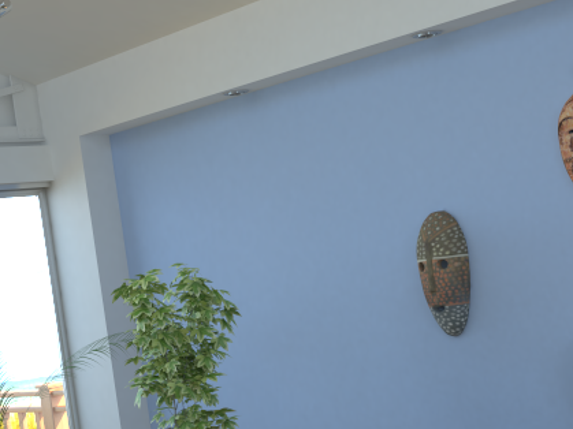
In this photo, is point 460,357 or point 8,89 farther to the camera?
point 8,89

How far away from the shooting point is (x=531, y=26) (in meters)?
4.78

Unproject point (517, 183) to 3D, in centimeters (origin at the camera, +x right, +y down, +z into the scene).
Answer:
(93, -12, 488)

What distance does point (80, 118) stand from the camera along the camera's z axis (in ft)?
21.9

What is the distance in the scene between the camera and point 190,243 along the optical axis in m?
6.38

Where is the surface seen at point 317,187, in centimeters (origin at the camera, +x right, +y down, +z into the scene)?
(15, -12, 568)

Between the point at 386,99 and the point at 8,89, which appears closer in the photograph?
the point at 386,99

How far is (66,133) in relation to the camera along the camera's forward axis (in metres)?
6.77

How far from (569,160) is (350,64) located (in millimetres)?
1237

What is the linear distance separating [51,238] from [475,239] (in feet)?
9.36

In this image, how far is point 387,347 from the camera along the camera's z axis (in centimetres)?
544

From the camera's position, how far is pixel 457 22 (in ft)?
16.0

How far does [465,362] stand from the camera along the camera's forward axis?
5124 mm

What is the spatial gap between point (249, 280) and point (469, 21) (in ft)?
6.10

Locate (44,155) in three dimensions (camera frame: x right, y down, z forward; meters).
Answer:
(-1.36, -0.33, 6.87)

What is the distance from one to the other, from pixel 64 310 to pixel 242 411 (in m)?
1.36

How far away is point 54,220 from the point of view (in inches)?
273

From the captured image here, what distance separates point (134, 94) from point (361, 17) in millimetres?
1610

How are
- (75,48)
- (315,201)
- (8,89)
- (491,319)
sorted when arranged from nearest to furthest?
1. (491,319)
2. (315,201)
3. (75,48)
4. (8,89)

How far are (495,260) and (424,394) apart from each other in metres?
0.73

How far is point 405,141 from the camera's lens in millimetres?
5282

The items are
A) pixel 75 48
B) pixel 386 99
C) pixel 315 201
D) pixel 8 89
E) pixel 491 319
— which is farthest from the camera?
pixel 8 89

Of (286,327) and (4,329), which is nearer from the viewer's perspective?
(286,327)
